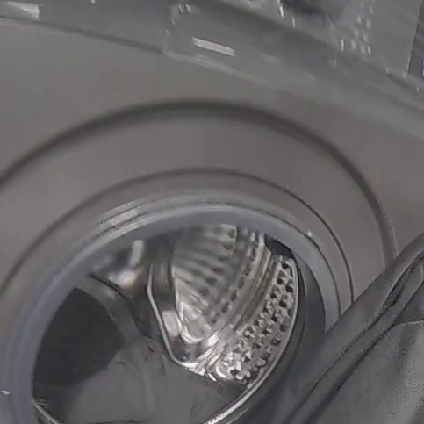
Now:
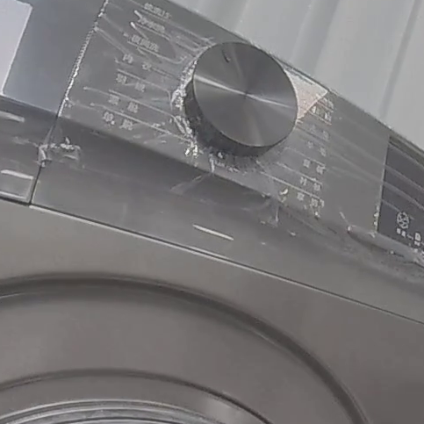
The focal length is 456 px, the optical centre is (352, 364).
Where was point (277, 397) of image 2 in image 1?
[323, 194]
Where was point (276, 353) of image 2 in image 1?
[325, 161]
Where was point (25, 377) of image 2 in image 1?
[151, 174]
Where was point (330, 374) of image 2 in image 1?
[363, 179]
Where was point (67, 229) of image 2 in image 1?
[189, 68]
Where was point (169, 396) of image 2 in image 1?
[249, 189]
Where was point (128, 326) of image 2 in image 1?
[225, 137]
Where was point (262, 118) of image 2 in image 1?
out of view
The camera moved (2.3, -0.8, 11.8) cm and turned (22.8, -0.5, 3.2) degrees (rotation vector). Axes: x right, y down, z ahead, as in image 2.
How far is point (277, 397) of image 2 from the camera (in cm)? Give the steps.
Match in image 1: (323, 194)
Lens distortion: too large to triangulate
Depth by eye: about 29.6 cm
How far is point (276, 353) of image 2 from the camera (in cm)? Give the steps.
Match in image 1: (325, 161)
Lens distortion: too large to triangulate
Depth by eye: about 28.3 cm
